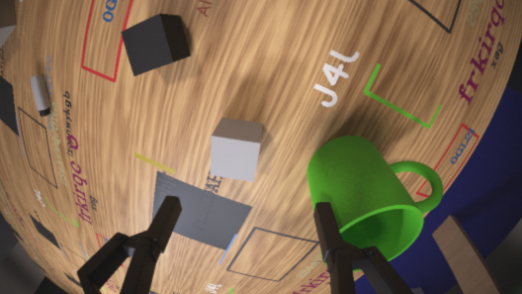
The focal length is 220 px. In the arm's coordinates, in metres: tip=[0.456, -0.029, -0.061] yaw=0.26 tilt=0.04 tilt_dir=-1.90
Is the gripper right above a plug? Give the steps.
Plug: pixel (41, 95)
Going straight down, the gripper lands at: (251, 171)
Error right in the image ≈ -0.253 m
Error up in the image ≈ 0.053 m
Image right, in the arm's axes = (cos(yaw), sin(yaw)) = (cos(0.26), sin(0.26)) = (0.966, 0.257)
Image up, in the arm's axes = (-sin(yaw), cos(yaw)) = (-0.257, 0.966)
Move = error right × image right + error up × image up = -0.253 × (0.966, 0.257) + 0.053 × (-0.257, 0.966) = (-0.258, -0.014) m
New position = tip + move = (0.456, -0.029) + (-0.258, -0.014) = (0.198, -0.043) m
Length of the move = √((-0.258)² + (-0.014)²) = 0.258 m
Lined up (within 0.02 m)? 0.258 ≥ 0.02, so no
